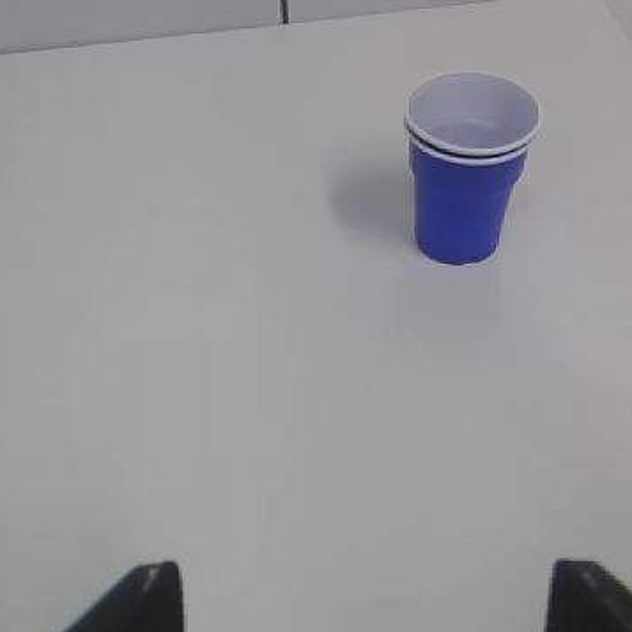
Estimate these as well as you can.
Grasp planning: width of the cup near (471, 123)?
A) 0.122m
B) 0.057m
B) 0.057m
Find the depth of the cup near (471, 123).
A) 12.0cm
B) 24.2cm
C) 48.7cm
C) 48.7cm
